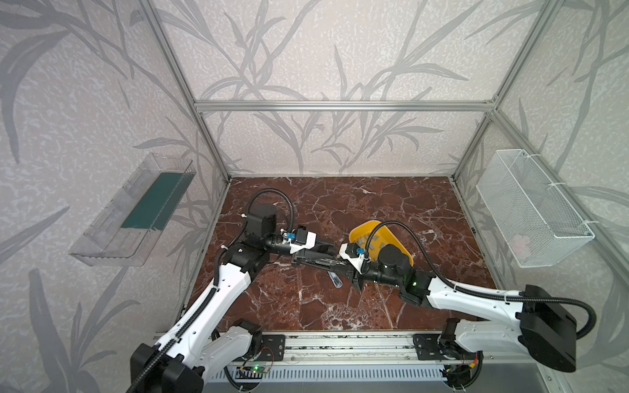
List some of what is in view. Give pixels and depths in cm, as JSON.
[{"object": "pink object in basket", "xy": [521, 244], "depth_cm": 74.5}, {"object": "white wire mesh basket", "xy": [550, 234], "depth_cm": 60.9}, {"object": "small green circuit board", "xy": [257, 368], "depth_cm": 72.3}]
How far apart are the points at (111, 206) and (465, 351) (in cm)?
99.9
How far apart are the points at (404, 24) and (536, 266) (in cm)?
85.5
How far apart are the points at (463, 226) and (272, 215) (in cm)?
87.4
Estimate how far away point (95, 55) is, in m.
0.583
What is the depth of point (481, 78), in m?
0.905
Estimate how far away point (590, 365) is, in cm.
64.6
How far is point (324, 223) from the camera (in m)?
1.062
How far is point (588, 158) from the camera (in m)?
0.645
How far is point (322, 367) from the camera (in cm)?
72.5
